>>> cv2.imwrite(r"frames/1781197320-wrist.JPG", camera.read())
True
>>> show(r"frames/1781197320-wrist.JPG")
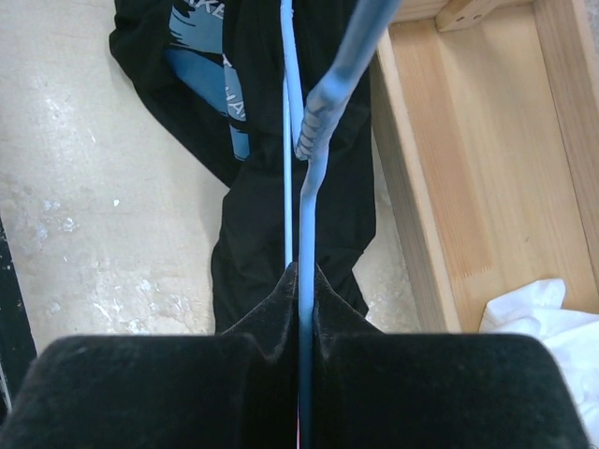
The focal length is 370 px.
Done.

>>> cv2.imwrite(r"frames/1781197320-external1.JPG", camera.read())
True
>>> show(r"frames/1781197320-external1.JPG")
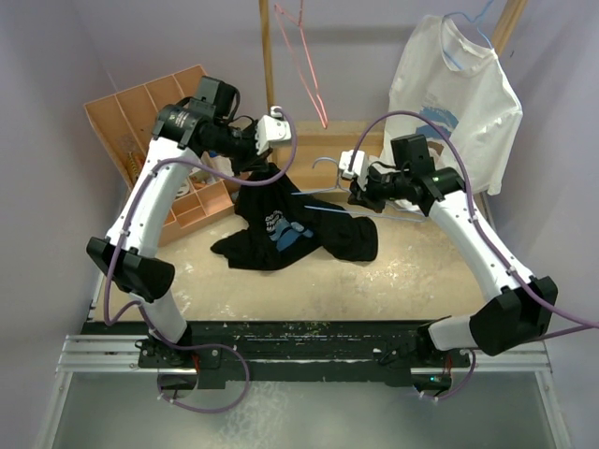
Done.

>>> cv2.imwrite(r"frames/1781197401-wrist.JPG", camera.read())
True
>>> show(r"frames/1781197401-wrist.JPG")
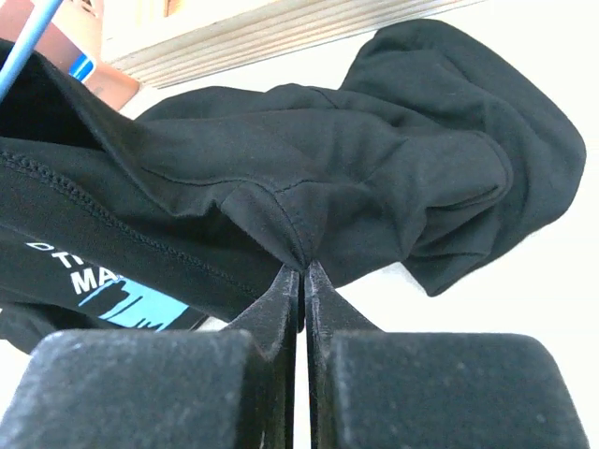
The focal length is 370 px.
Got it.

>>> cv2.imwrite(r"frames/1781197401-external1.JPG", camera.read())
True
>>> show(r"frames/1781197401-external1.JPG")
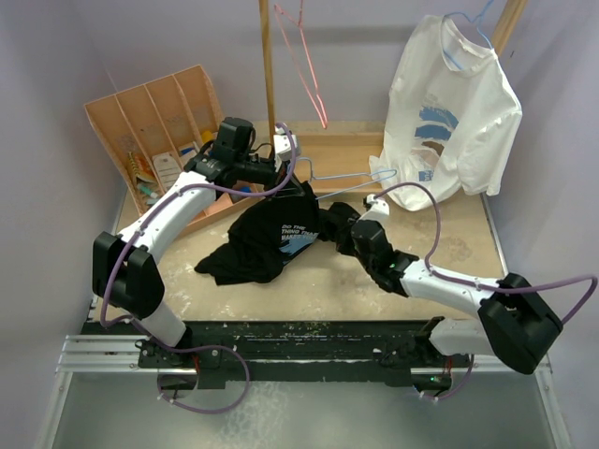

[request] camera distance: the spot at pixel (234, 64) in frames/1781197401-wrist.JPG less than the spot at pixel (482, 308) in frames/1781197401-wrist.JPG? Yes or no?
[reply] no
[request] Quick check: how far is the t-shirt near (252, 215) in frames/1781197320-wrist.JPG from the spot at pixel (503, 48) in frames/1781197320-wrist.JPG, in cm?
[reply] Around 34.7 cm.
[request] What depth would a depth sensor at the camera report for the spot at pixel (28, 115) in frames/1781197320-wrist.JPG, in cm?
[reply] I'd estimate 33.0 cm.
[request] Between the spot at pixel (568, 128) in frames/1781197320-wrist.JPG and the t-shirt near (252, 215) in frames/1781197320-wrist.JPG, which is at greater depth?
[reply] Farther: the spot at pixel (568, 128) in frames/1781197320-wrist.JPG
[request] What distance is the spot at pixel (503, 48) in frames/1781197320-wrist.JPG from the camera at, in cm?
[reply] The depth is 40.8 cm.
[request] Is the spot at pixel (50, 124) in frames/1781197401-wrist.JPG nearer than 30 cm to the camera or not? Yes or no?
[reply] yes
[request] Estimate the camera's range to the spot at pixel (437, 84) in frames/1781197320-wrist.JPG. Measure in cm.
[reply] Roughly 39.4 cm from the viewpoint.
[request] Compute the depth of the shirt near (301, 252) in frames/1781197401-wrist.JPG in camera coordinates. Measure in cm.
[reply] Its depth is about 13.2 cm.
